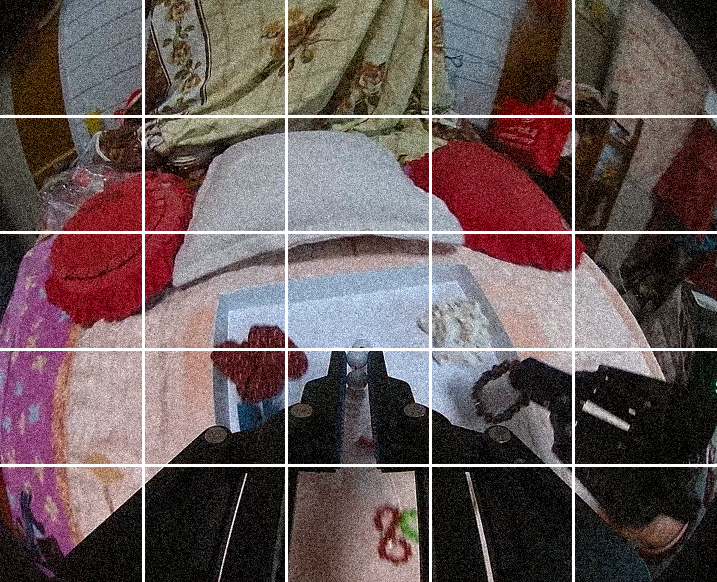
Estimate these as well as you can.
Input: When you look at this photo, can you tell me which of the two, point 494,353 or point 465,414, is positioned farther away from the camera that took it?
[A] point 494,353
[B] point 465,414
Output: [A]
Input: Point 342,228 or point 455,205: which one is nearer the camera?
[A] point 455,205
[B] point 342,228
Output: [B]
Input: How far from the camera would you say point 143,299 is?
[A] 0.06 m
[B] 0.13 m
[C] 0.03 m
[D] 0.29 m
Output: [D]
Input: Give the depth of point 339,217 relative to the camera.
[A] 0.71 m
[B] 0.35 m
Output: [B]
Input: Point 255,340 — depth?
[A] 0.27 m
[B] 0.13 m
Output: [A]
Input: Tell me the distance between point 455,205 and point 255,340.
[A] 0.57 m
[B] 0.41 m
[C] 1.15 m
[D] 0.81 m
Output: [B]
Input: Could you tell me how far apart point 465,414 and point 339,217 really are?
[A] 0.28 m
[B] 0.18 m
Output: [A]
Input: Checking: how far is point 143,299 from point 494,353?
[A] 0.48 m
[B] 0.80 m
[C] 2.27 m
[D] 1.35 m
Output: [A]
